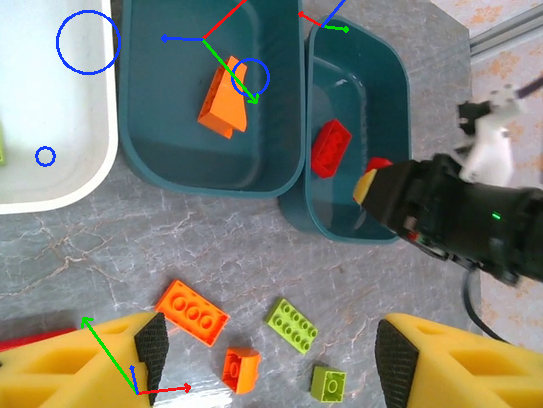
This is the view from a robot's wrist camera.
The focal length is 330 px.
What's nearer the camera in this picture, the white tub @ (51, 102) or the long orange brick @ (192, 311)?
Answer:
the white tub
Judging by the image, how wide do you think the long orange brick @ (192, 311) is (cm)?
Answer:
around 3.1 cm
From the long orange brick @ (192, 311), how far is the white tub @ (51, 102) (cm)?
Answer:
around 21.0 cm
